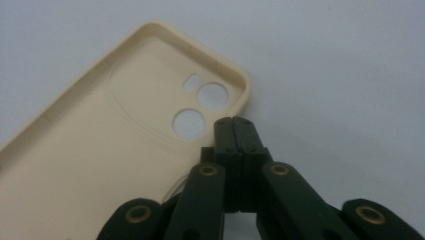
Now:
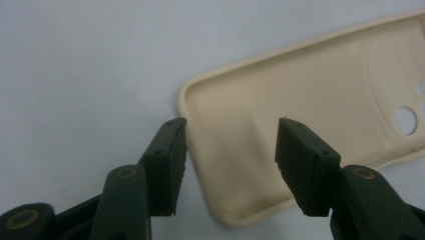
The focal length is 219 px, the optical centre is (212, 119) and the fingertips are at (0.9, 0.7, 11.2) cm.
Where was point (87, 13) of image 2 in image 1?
out of view
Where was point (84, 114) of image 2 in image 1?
out of view
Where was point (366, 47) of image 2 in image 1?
[111, 86]
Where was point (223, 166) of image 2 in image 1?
out of view
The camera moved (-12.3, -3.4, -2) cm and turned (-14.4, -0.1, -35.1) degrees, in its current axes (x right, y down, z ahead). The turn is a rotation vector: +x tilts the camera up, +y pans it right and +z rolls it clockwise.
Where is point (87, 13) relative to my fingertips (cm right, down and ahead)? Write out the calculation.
Same point in image 1: out of view, so can't triangulate
Depth ≈ 12.2 cm
Right of the camera = (x − centre x) × depth ÷ focal length = (87 − 212) × 12.2 ÷ 219 = -7.0 cm
Down from the camera = (y − centre y) × depth ÷ focal length = (13 − 119) × 12.2 ÷ 219 = -5.9 cm
From the fingertips = (right, down, depth) − fingertips = (-7.0, -5.9, 12.2) − (0.9, 0.7, 11.2) = (-7.9, -6.6, 1.0) cm
Would the fingertips close on that exact spot? no
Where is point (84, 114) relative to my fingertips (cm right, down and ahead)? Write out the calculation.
Same point in image 1: out of view, so can't triangulate
Depth ≈ 11.9 cm
Right of the camera = (x − centre x) × depth ÷ focal length = (84 − 212) × 11.9 ÷ 219 = -7.0 cm
Down from the camera = (y − centre y) × depth ÷ focal length = (114 − 119) × 11.9 ÷ 219 = -0.3 cm
From the fingertips = (right, down, depth) − fingertips = (-7.0, -0.3, 11.9) − (0.9, 0.7, 11.2) = (-7.9, -1.0, 0.7) cm
Would the fingertips close on that exact spot? no
